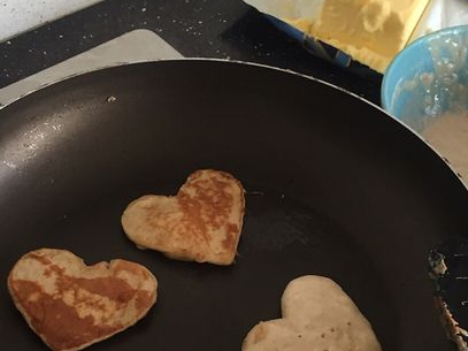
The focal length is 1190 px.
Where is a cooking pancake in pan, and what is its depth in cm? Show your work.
Position in the image: (78, 297)
Opposite edges: (9, 292), (155, 300)
Size in pixels = sqrt((155 - 9)^2 + (300 - 292)^2) = 146 px
Physical size ≈ 8.1 cm
Distance from the camera = focal length * physical size / size in pixels = 1190 * 8.1 / 146 = 66.0 cm
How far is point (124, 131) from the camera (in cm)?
73.6
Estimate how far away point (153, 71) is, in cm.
73.6
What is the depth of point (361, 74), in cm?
82.3
